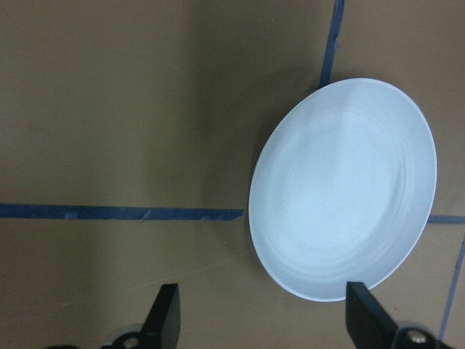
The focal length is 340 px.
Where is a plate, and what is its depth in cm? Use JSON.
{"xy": [343, 188], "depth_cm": 31.8}
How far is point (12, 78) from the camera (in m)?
0.212
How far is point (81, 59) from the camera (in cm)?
22.3
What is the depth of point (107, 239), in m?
0.260
